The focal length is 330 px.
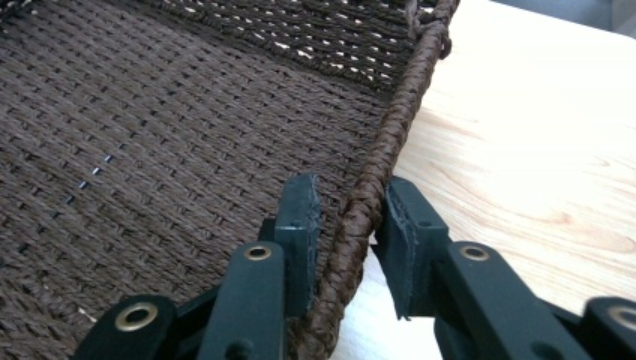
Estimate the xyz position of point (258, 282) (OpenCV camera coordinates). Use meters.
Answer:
(-0.011, 0.020, 0.062)

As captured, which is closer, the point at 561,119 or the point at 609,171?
the point at 609,171

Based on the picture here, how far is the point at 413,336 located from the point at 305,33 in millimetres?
216

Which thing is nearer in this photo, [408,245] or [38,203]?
[408,245]

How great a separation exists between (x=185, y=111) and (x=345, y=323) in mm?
181

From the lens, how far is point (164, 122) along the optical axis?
0.233 m

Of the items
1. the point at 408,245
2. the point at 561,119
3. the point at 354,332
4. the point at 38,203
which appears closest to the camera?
the point at 408,245

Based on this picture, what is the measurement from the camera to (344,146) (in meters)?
0.221

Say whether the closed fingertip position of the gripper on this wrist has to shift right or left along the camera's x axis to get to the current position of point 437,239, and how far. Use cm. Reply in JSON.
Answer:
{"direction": "right", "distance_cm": 1.9}

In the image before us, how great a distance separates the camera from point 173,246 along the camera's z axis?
0.603ft

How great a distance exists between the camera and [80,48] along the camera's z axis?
272mm

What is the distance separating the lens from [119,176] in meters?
0.210

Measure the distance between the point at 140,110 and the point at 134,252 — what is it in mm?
112

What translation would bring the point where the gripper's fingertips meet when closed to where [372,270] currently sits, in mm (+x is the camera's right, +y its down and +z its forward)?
(25, 49, 86)

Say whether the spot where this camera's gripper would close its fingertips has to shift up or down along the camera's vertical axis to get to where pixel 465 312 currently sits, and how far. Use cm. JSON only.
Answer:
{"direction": "down", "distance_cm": 1.8}

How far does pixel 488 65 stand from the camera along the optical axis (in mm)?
294

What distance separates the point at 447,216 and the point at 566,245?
2.99 inches

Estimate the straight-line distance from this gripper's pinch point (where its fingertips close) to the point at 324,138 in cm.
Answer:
11.7

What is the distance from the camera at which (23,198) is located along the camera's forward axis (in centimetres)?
20.2

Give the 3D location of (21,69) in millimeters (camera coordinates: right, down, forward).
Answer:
(-236, -88, 258)

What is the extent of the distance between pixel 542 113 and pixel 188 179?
0.279 meters

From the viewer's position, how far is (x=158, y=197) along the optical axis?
20.2 centimetres

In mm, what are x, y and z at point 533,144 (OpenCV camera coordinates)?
(166, -27, 249)

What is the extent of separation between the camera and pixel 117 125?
23.2cm

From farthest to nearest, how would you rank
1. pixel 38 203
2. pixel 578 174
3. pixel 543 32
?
pixel 543 32 > pixel 578 174 > pixel 38 203

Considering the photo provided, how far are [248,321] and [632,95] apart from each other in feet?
1.227

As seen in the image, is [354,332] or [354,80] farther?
[354,80]
